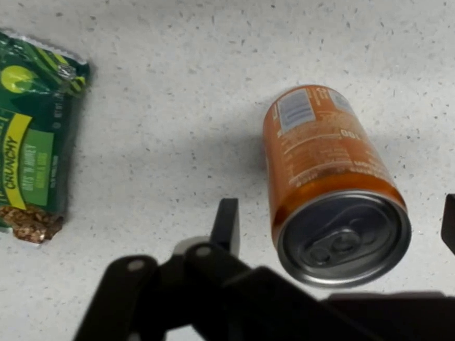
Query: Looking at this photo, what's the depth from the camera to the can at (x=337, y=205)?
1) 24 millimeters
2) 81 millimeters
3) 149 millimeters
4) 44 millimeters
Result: 3)
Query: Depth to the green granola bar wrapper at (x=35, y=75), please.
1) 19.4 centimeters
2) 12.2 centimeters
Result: 1)
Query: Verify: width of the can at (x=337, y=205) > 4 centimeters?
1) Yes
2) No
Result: 1)
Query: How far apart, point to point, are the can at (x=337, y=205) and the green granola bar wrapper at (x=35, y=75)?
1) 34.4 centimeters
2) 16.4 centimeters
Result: 2)
